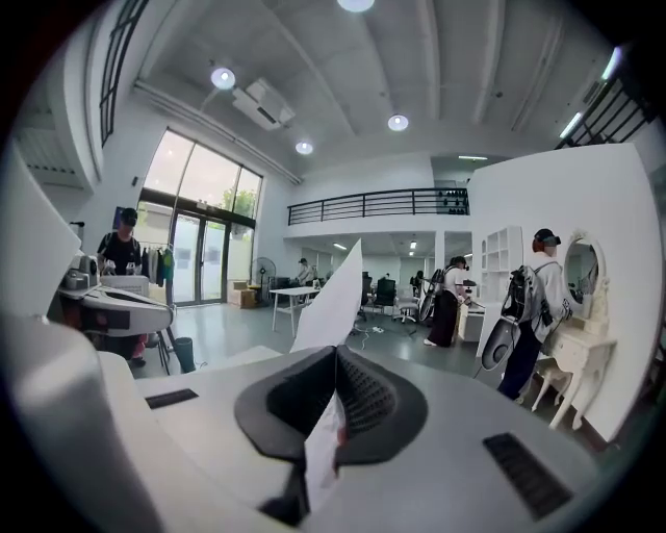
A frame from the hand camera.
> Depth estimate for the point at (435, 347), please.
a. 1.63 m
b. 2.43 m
b
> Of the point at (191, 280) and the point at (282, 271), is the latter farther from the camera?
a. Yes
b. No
a
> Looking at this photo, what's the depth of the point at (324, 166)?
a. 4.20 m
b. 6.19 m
b
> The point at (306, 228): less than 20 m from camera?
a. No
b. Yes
b
